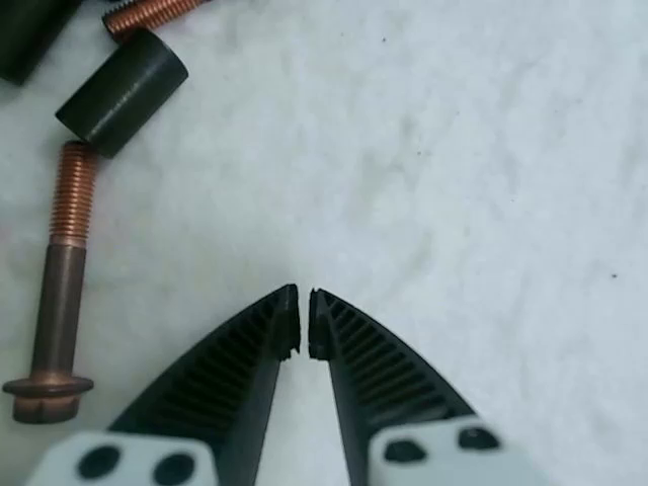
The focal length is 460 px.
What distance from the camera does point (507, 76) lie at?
0.509 feet

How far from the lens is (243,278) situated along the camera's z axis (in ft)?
0.454

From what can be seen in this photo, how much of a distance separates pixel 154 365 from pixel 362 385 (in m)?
0.070

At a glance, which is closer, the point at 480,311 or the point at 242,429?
the point at 242,429

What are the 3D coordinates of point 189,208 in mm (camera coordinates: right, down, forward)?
(-44, -11, 140)

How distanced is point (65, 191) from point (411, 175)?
0.103 m

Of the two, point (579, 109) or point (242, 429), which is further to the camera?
point (579, 109)

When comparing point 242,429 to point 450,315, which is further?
point 450,315

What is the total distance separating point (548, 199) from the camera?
151 mm

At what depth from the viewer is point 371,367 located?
0.332ft

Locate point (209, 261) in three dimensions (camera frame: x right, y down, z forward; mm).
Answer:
(-38, 6, 138)

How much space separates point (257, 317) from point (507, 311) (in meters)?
0.081

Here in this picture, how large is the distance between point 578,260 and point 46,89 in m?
0.176

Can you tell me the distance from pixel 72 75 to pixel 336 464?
144mm

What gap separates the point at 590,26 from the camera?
16.1cm

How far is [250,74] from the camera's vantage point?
0.147 m

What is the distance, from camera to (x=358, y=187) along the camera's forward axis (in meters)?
0.146

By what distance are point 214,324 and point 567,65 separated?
14.6 cm

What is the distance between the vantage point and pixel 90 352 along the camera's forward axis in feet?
0.433

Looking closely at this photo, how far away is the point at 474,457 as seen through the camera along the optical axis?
0.075 m

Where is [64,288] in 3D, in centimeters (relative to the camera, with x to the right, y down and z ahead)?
(-7.5, 1.2, 12.7)
